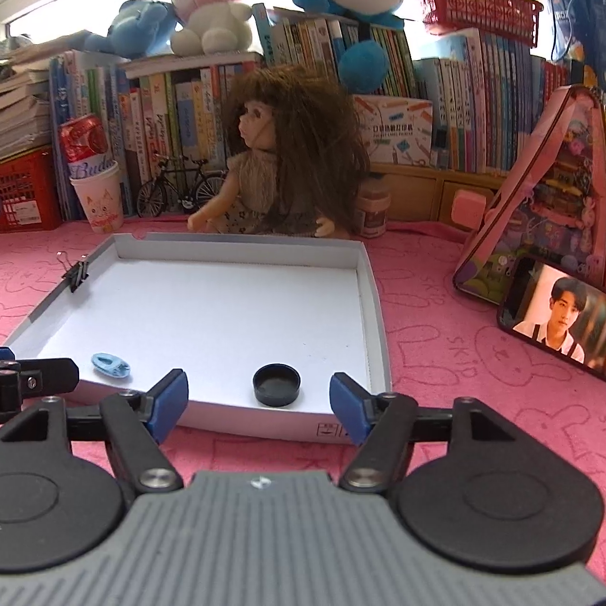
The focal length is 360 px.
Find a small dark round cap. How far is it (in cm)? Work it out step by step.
Location: (275, 382)
Edges: (253, 385), (299, 385)
Apparent size = 299 − 253 = 46 px
Actual size ≈ 3.3 cm
Distance = focal length × actual size ÷ apparent size = 360 × 3.3 ÷ 46 = 25.8 cm
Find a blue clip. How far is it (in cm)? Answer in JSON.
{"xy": [109, 365], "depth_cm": 25.4}
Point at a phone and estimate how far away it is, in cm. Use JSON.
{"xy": [555, 305], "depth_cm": 25.3}
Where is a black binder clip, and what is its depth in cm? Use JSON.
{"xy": [75, 273], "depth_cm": 33.4}
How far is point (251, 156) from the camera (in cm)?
42.4
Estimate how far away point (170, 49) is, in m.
0.48
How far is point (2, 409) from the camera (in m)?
0.11
